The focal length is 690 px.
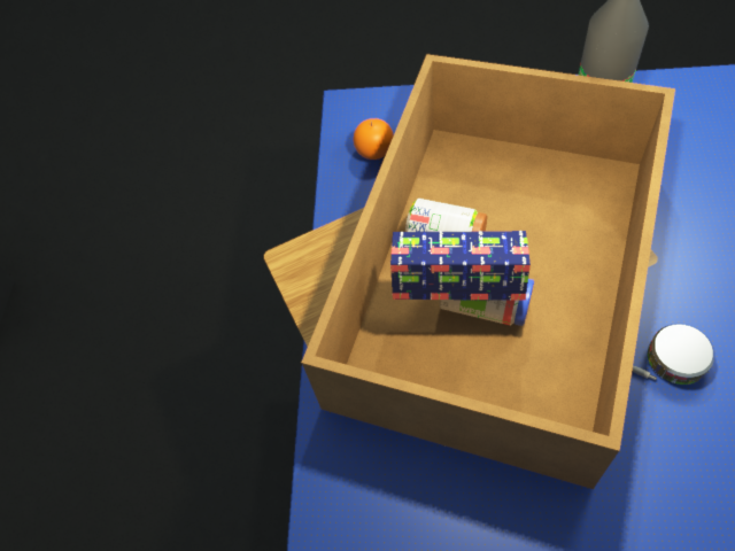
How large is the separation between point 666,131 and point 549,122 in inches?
8.51

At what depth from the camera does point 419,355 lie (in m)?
1.08

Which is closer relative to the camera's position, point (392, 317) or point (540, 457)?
point (540, 457)

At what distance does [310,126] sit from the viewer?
8.094 feet

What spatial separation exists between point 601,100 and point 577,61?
149.7cm

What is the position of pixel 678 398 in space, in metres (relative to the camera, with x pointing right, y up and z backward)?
(0.446, -0.177, -1.007)

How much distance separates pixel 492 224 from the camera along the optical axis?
119.4 centimetres

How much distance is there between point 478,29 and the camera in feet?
8.69

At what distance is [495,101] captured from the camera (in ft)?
3.98

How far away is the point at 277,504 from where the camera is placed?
1.78 m

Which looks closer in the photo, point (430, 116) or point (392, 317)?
point (392, 317)

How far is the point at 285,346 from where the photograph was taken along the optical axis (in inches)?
79.32

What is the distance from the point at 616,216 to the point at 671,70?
14.78 inches

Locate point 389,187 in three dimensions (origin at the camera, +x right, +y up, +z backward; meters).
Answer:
(0.035, 0.139, -1.093)

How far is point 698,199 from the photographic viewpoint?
1.18 metres

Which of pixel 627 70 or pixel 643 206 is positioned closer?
pixel 643 206

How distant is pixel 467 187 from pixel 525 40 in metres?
1.58
